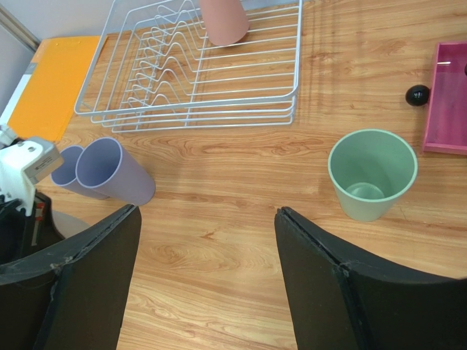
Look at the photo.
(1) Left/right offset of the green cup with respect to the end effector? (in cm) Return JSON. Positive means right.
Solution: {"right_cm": 21.4}
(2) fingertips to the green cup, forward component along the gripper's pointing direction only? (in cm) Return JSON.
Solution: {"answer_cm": 19.1}
